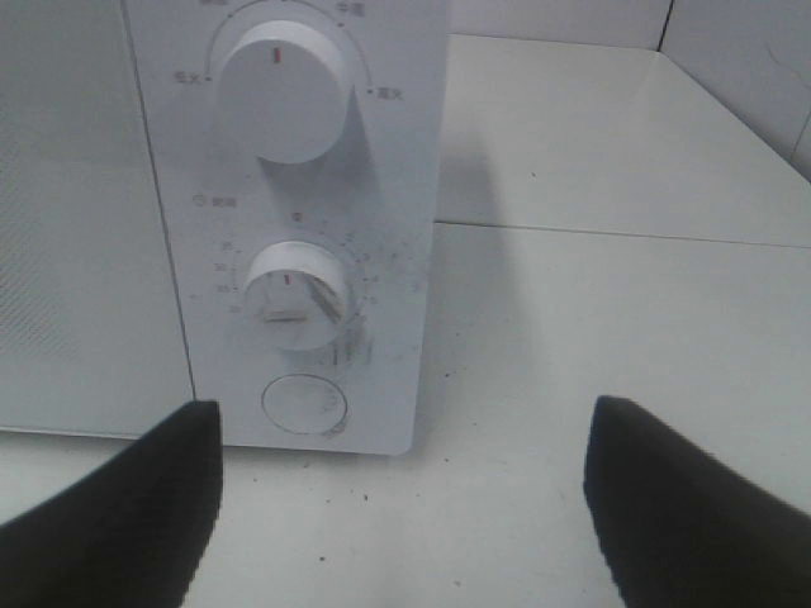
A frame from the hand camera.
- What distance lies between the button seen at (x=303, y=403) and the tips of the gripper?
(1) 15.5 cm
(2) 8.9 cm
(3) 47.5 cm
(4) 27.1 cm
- 1
